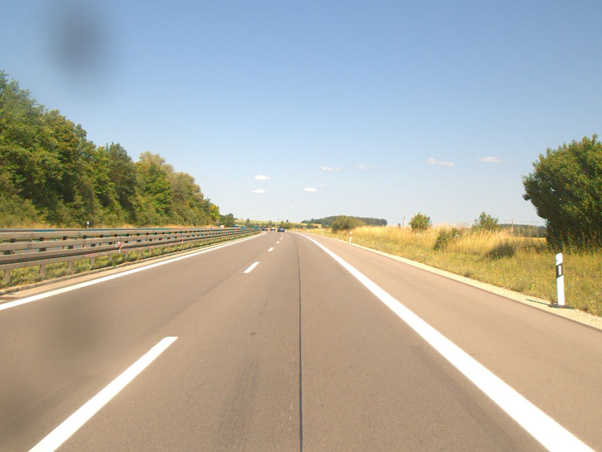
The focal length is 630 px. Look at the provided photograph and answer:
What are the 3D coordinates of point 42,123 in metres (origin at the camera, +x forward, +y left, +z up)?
(61.71, 25.09, 9.46)

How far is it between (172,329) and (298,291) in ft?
19.4

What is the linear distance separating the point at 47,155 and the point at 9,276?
4918 cm

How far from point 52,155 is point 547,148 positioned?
5009 cm

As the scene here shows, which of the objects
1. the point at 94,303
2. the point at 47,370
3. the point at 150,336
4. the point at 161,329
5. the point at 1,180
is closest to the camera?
the point at 47,370

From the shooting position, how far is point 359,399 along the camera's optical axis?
5620 millimetres

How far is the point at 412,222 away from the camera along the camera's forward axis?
5117cm

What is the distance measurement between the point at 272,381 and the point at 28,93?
2490 inches

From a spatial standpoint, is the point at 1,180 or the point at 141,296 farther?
the point at 1,180

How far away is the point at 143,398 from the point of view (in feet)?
18.6

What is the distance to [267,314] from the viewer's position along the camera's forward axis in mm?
10893

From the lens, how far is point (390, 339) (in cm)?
867

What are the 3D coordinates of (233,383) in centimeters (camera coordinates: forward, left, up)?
(609, 65, -144)

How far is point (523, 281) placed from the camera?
16.9 m

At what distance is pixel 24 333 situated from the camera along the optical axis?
28.9ft

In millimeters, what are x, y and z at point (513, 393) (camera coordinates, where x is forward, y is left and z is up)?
(5878, -1979, -1486)

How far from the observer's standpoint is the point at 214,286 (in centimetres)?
1565

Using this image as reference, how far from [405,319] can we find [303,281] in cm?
736

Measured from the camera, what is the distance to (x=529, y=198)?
77.9 feet

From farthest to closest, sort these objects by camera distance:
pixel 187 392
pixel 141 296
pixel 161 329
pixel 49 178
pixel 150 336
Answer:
1. pixel 49 178
2. pixel 141 296
3. pixel 161 329
4. pixel 150 336
5. pixel 187 392

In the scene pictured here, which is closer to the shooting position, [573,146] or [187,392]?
[187,392]

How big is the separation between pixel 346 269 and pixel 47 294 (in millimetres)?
11420

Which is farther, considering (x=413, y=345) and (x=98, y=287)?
(x=98, y=287)
